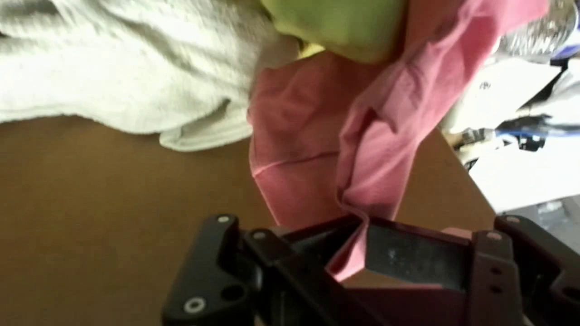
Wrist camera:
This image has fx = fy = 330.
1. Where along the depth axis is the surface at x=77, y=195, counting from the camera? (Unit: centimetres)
22.9 cm
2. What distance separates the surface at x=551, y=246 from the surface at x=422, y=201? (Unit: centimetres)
13.3 cm
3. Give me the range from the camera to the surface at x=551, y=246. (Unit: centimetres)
10.6 cm
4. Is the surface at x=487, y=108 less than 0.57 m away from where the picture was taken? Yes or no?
yes
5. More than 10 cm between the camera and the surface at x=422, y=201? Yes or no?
yes
